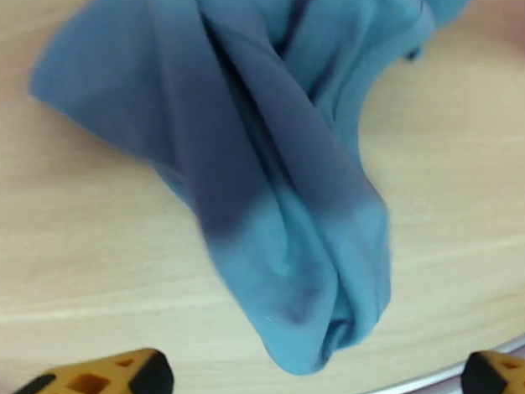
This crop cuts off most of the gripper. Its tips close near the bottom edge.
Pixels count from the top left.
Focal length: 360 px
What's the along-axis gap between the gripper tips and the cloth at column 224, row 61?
8.8 centimetres
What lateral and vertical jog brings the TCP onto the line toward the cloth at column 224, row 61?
3.9 centimetres left and 7.5 centimetres up
